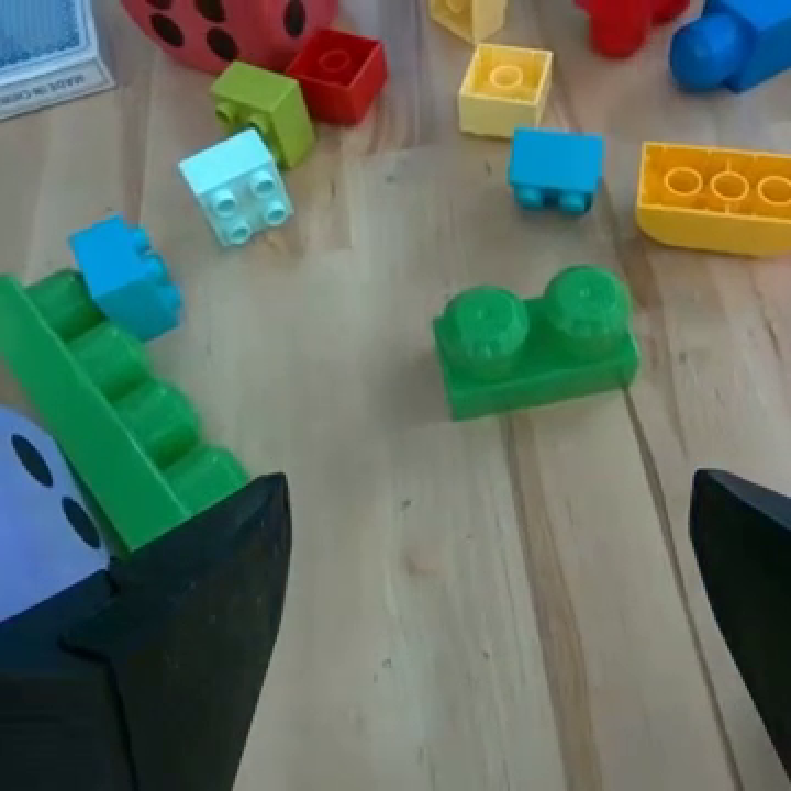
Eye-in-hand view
Is the strip of image to the left of the block at pixel (543, 350) wider than the strip to its right?
yes
Is it wrong to say the block at pixel (543, 350) isn't to the right of the green brick at pixel (255, 95)?
yes
To set a cup down as far from the green brick at pixel (255, 95) as possible, which side of the image should it go on, left or right?
right
Turn the image upside down: which of the block at pixel (543, 350) or the green brick at pixel (255, 95) would now appear lower?
the green brick
